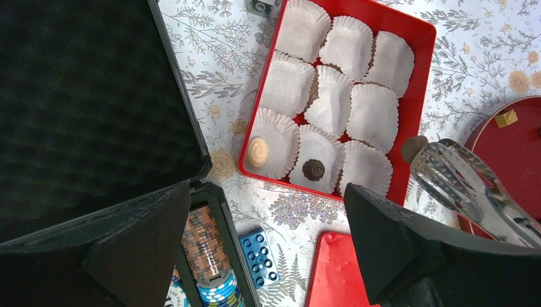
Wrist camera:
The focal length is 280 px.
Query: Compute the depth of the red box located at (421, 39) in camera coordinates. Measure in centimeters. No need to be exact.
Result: about 37 cm
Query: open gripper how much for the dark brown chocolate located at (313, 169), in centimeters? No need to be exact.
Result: about 3 cm
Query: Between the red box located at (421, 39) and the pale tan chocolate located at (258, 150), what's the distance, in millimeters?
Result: about 266 mm
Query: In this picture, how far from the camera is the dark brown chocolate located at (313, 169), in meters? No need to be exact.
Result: about 0.35 m
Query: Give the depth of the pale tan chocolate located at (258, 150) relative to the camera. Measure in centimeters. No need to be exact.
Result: about 34 cm
